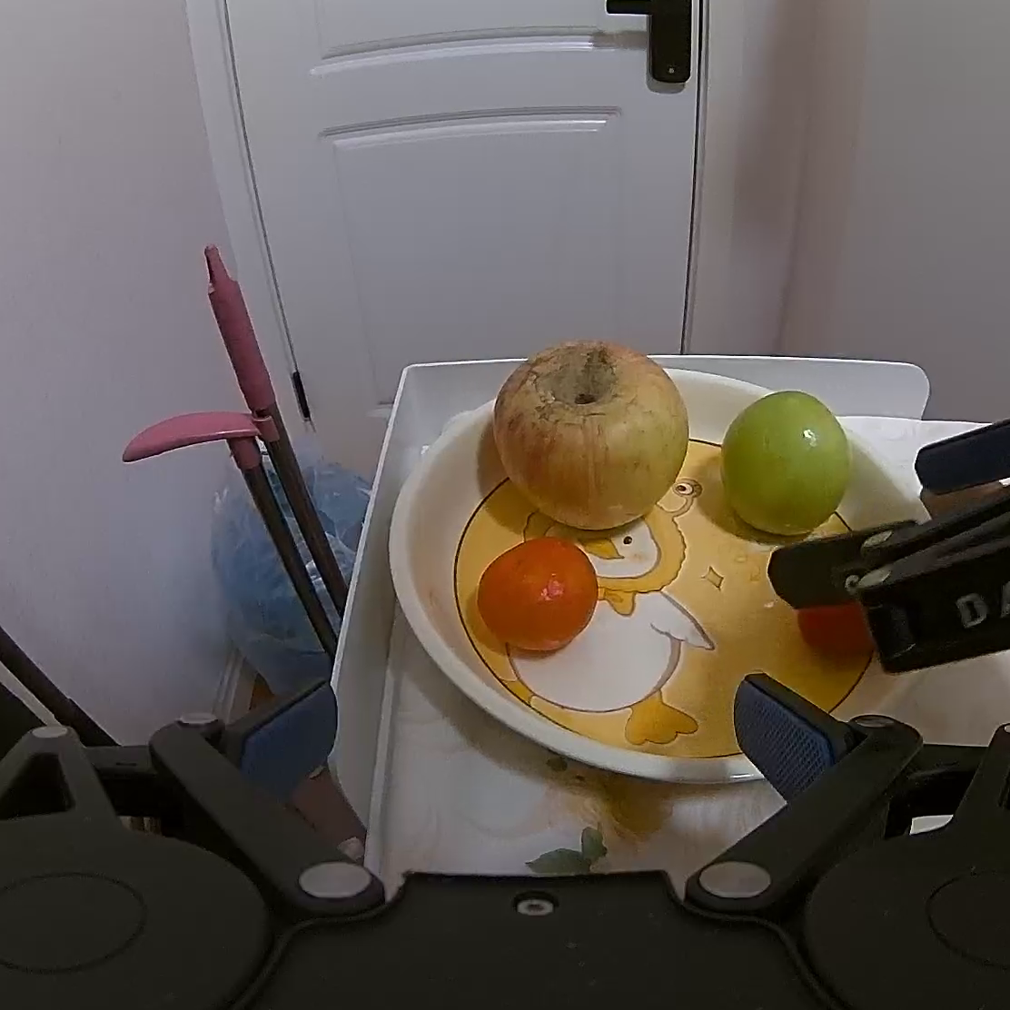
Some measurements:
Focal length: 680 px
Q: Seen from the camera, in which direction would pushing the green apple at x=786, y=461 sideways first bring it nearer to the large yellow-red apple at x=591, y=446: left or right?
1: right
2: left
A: 2
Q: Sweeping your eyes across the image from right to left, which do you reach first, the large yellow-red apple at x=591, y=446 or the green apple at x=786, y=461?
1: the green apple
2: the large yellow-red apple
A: 1
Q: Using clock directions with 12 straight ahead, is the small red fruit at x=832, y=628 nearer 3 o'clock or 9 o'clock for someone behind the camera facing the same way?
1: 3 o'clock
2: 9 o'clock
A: 1
